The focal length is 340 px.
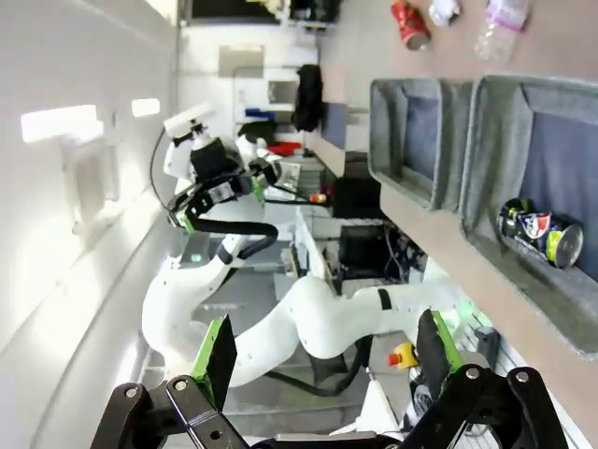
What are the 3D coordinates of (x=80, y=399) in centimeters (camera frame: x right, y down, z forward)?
(-166.3, 128.9, 203.7)

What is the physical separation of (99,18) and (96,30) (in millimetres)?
147

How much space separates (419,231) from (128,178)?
343.9 cm

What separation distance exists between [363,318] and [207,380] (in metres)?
0.648

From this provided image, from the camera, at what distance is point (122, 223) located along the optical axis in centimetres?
319.7

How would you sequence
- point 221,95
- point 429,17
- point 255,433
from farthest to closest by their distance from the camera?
point 221,95, point 255,433, point 429,17

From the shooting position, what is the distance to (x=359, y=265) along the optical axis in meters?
2.833

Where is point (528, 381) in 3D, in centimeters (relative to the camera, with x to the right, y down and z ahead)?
(8.0, 5.1, 9.1)

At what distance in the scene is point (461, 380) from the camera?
0.319 ft

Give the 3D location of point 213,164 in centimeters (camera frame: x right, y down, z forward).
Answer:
(-12.1, -9.7, 48.1)

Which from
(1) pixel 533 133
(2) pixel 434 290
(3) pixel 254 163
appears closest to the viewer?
(1) pixel 533 133

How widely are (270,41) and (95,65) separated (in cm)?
354.7

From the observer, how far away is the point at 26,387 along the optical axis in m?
1.413

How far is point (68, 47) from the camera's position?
1.928 m

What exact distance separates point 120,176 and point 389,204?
3103 mm

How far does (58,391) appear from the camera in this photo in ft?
5.821

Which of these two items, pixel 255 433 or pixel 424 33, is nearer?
pixel 424 33

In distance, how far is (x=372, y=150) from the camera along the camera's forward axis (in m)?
0.746

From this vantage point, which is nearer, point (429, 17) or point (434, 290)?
point (429, 17)

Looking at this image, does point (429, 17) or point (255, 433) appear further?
point (255, 433)

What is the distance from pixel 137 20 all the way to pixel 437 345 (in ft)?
14.630

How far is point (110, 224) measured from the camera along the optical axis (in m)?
2.917

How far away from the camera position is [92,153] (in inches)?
100.01
